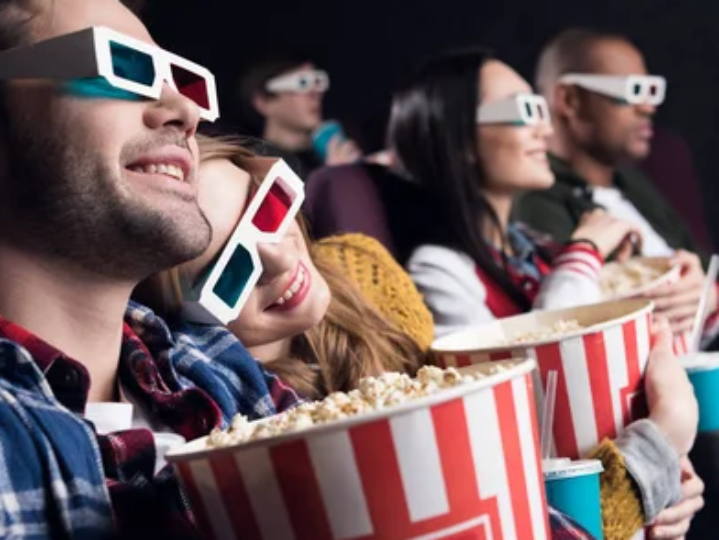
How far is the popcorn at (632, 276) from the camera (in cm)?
227.9
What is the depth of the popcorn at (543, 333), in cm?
140.4
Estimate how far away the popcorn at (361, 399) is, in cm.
88.4
